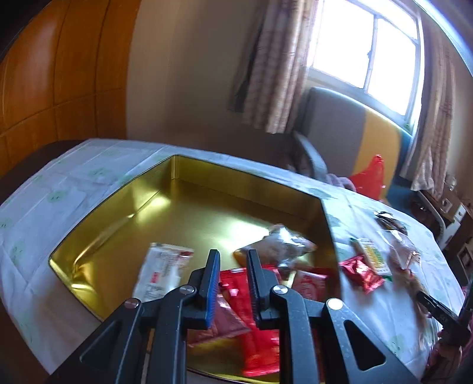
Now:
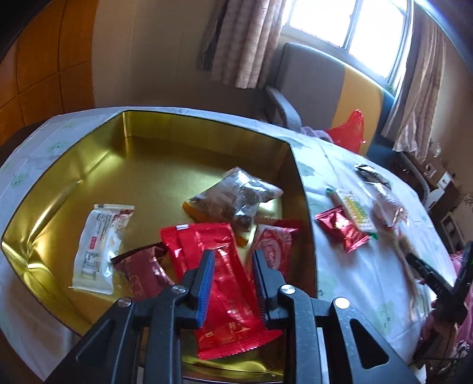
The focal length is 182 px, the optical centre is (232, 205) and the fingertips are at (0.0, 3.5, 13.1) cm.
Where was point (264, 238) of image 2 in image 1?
[303, 282]
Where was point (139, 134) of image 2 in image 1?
[185, 179]
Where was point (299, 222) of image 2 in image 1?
[329, 270]
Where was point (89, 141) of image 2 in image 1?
[141, 180]
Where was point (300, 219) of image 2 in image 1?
[330, 267]
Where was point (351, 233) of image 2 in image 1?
[370, 277]
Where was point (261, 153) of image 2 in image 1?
[295, 206]
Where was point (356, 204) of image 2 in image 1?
[375, 251]
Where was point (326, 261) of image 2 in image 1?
[348, 301]
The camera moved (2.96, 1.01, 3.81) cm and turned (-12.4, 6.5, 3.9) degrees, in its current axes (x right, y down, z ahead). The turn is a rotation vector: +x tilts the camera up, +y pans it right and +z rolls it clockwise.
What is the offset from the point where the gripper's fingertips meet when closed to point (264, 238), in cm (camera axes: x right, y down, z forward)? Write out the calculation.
In image 1: (303, 282)
Lens distortion: too large to triangulate
Depth by eye: about 15.7 cm
Right of the camera = (x - centre x) * depth / focal length = (264 - 232) * 15.7 / 182 = 2.8 cm
Down from the camera = (y - centre y) * depth / focal length = (238 - 205) * 15.7 / 182 = 2.8 cm
Offset = (right, down, depth) - fingertips = (2.8, 2.8, 15.7) - (0.0, 3.5, 13.1) = (2.8, -0.7, 2.6) cm
Between the fingers? no
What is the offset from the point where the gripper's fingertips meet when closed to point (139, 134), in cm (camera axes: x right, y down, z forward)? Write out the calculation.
In image 1: (185, 179)
Lens distortion: too large to triangulate
Depth by eye: about 26.4 cm
Right of the camera: about -16.0 cm
Down from the camera: about -12.2 cm
Offset = (right, down, depth) - fingertips = (-16.0, -12.2, 26.4) - (0.0, 3.5, 13.1) = (-16.0, -15.7, 13.3) cm
Between the fingers? no
